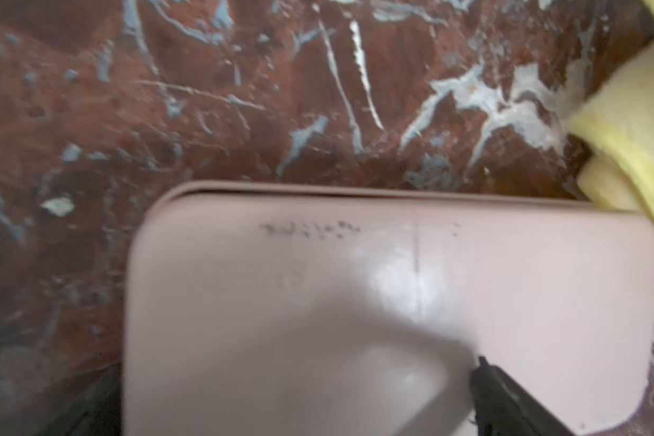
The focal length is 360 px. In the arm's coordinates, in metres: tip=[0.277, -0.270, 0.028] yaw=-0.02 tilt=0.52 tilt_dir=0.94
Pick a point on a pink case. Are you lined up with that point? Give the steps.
Pink case: at (317, 310)
Going straight down, the gripper lands at: (304, 386)
Gap right in the picture ≈ -0.001 m
Gap up in the picture ≈ 0.025 m
Picture right, in the arm's axes = (cos(yaw), sin(yaw)) = (cos(-0.02), sin(-0.02)) = (1.000, -0.020)
Picture up, in the arm's axes = (-sin(yaw), cos(yaw)) = (0.020, 1.000)
Move = gap right * picture right + gap up * picture up = -0.001 * (1.000, -0.020) + 0.025 * (0.020, 1.000) = (-0.001, 0.025) m
Goal = tip + move = (0.277, -0.270) + (-0.001, 0.025) = (0.276, -0.245) m
Length of the move = sqrt((-0.001)^2 + 0.025^2) = 0.025 m
Lined up (within 0.02 m)? 0.025 >= 0.02, so no
